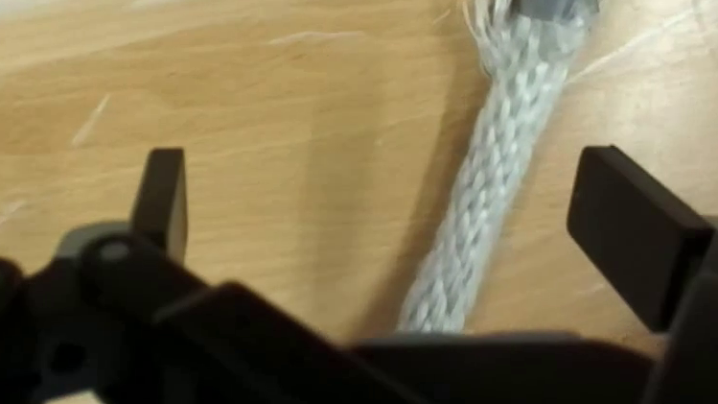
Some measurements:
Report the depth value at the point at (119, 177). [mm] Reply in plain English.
The depth is 203 millimetres.

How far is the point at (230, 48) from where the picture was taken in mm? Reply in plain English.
Maybe 197 millimetres.

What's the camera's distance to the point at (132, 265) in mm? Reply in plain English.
About 107 millimetres from the camera.

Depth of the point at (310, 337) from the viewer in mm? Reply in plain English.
I'd estimate 88 millimetres.

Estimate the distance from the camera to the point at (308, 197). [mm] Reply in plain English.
I'd estimate 214 millimetres.

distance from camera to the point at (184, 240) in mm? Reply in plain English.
Its depth is about 141 millimetres.

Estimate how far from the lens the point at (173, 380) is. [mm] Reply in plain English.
96 millimetres.

